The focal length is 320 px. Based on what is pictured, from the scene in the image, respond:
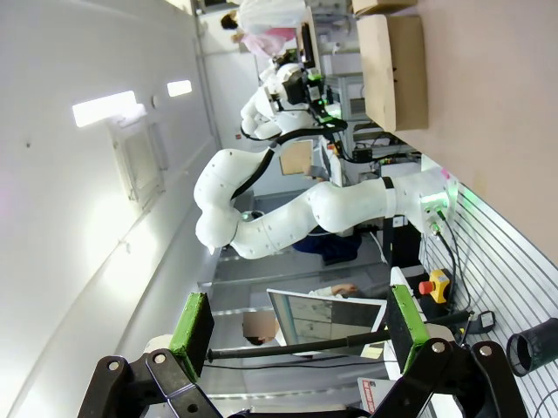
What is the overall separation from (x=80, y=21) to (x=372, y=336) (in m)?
2.83

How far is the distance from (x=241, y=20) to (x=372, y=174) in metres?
2.54

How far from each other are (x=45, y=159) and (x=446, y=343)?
222.4cm

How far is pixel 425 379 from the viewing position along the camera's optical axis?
0.08 m

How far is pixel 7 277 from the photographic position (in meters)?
1.25

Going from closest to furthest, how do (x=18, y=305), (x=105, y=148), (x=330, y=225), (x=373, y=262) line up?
(x=330, y=225)
(x=18, y=305)
(x=105, y=148)
(x=373, y=262)

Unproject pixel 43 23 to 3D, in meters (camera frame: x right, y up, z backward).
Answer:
(-1.616, 1.308, -1.431)

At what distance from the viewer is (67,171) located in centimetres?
184.9

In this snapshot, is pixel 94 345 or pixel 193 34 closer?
pixel 94 345

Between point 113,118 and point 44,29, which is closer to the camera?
point 44,29

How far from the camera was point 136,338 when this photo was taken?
250.2cm

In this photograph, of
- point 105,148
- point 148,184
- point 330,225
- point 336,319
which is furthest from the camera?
point 148,184

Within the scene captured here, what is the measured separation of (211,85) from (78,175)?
4.18 meters

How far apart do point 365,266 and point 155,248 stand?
2592mm

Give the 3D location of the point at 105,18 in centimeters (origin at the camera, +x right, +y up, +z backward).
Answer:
(-158.6, 178.9, -218.1)

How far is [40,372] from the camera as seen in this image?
52.35 inches

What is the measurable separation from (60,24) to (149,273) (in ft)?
7.85

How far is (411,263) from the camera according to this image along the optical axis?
98.63 inches

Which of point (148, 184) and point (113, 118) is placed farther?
point (148, 184)

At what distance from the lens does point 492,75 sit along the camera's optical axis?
347 mm

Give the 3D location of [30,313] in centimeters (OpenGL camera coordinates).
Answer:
(-145.2, -57.9, -137.3)

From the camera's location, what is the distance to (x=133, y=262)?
8.725 feet

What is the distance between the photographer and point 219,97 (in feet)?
18.59
